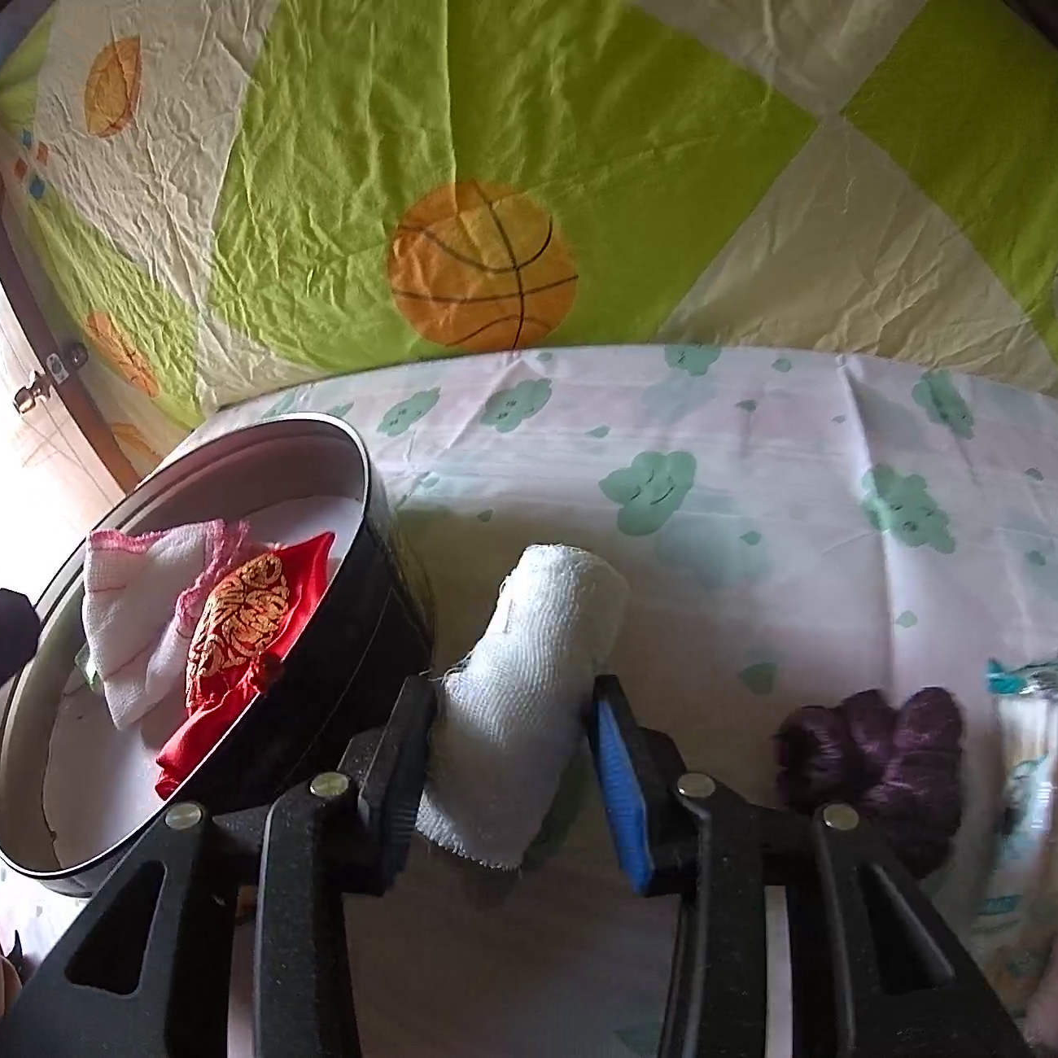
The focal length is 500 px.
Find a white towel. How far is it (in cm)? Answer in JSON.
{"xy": [509, 729], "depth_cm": 9.8}
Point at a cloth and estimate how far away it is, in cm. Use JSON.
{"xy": [260, 608], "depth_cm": 16.1}
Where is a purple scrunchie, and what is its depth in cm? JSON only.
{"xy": [889, 762], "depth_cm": 9.1}
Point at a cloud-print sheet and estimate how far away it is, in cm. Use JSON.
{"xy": [816, 526], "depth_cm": 18.0}
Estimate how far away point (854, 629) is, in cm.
14.4
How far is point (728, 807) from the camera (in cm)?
6.7
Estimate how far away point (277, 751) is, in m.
0.112
